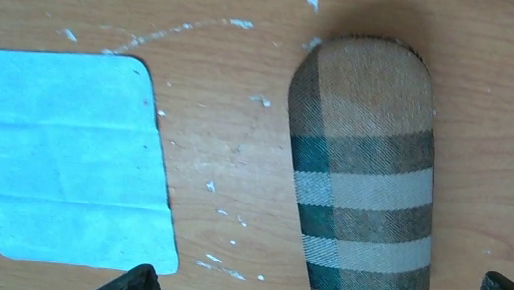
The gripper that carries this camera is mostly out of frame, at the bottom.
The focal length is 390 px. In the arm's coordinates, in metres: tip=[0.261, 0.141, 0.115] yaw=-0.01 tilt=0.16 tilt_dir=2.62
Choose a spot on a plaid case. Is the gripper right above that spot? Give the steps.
Plaid case: at (360, 91)
Where the gripper would land: (344, 163)
Gap right in the picture: about 0.006 m
Gap up in the picture: about 0.030 m
Picture right, in the arm's axes = (cos(yaw), sin(yaw)) = (cos(-0.01), sin(-0.01)) = (1.000, -0.010)
Picture up, in the arm's axes = (-sin(yaw), cos(yaw)) = (0.010, 1.000)
Move = gap right * picture right + gap up * picture up = 0.006 * (1.000, -0.010) + 0.030 * (0.010, 1.000) = (0.006, 0.030) m
New position = tip + move = (0.261, 0.141) + (0.006, 0.030) = (0.267, 0.171) m
Distance to move = sqrt(0.006^2 + 0.030^2) = 0.031 m
Lined up (within 0.02 m)? 0.031 >= 0.02, so no
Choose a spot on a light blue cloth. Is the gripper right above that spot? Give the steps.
Light blue cloth: at (83, 200)
Where the gripper would land: (344, 163)
Gap right in the picture: about -0.161 m
Gap up in the picture: about -0.048 m
Picture right, in the arm's axes = (cos(yaw), sin(yaw)) = (cos(-0.01), sin(-0.01)) = (1.000, -0.010)
Picture up, in the arm's axes = (-sin(yaw), cos(yaw)) = (0.010, 1.000)
Move = gap right * picture right + gap up * picture up = -0.161 * (1.000, -0.010) + (-0.048) * (0.010, 1.000) = (-0.161, -0.046) m
New position = tip + move = (0.261, 0.141) + (-0.161, -0.046) = (0.100, 0.095) m
Distance to move = sqrt((-0.161)^2 + (-0.046)^2) = 0.167 m
Lined up (within 0.02 m)? 0.167 >= 0.02, so no
